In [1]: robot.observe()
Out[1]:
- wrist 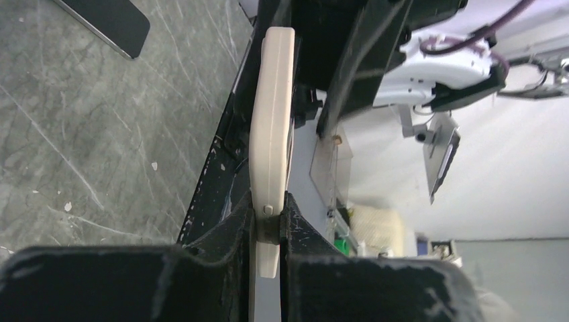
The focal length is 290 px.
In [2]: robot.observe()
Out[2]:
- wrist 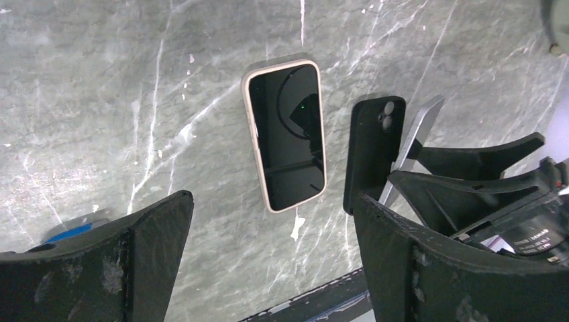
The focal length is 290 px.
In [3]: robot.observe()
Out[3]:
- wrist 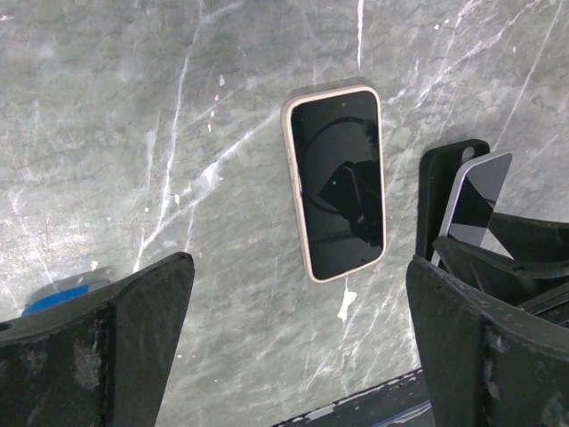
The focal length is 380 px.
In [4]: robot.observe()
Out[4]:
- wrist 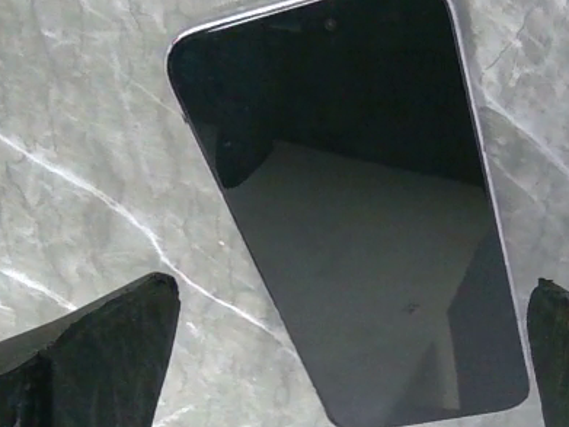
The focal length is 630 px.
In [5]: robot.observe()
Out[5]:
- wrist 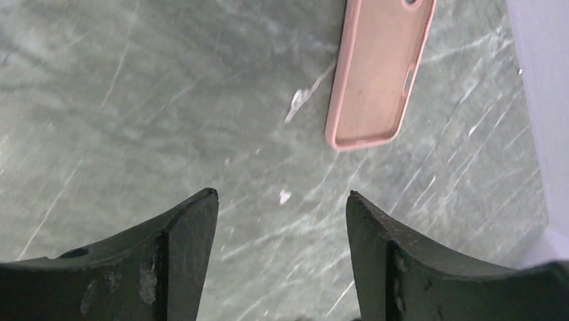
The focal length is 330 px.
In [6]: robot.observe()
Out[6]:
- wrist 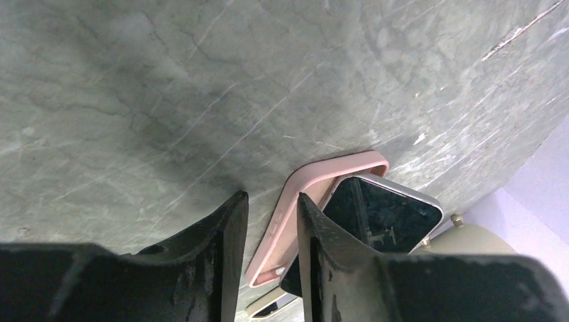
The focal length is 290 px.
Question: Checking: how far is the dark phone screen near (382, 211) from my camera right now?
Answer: 17.8 centimeters

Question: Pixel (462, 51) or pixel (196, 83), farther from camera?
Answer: Pixel (462, 51)

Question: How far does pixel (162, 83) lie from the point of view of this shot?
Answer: 8.4 centimeters

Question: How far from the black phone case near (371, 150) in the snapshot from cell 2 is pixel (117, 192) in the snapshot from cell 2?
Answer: 27.4 centimeters

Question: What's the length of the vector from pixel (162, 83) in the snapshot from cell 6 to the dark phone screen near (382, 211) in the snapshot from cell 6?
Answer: 14.5 centimeters

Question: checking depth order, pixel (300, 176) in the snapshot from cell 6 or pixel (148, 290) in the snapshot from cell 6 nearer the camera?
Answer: Pixel (148, 290) in the snapshot from cell 6

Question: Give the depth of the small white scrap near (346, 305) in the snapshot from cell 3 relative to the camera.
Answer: 35.8 centimeters

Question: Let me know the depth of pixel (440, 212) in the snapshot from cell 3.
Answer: 35.0 centimeters

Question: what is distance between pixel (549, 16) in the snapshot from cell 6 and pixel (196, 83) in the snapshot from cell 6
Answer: 21.6 centimeters

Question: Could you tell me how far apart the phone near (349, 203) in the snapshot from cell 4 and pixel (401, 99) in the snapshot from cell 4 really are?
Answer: 3.3 centimeters

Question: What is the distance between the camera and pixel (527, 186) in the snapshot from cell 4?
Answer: 16.8 centimeters

